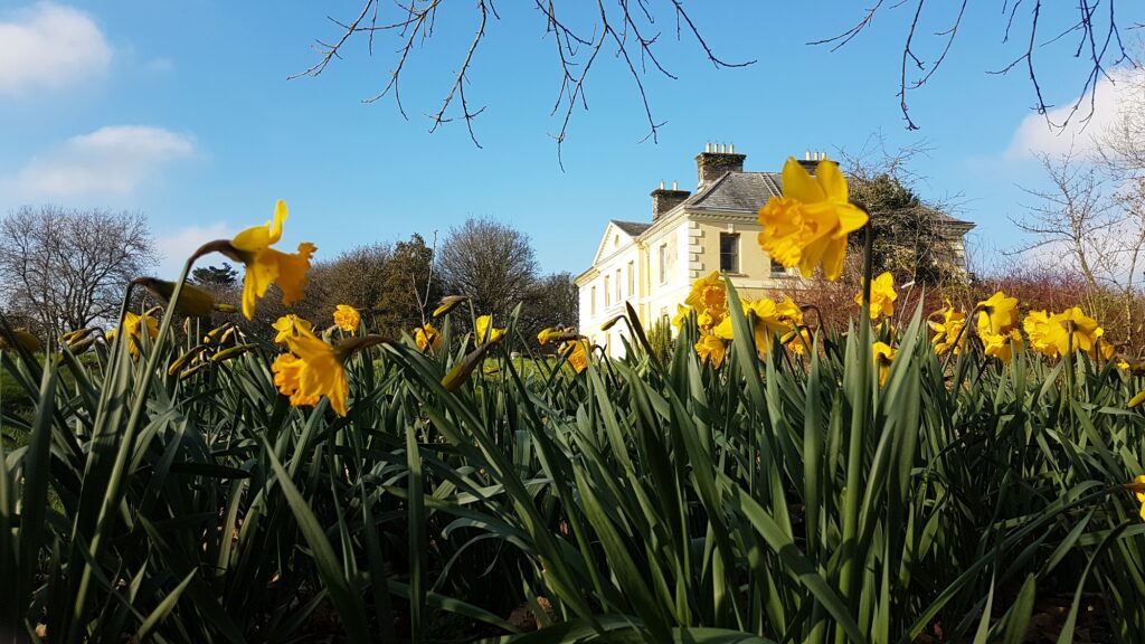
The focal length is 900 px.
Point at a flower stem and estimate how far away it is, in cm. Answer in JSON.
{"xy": [857, 443], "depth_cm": 62.6}
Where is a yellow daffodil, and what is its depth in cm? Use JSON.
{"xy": [811, 220], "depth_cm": 62.4}
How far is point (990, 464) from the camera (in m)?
0.758
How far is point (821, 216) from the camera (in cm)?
62.5
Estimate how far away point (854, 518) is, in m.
0.628
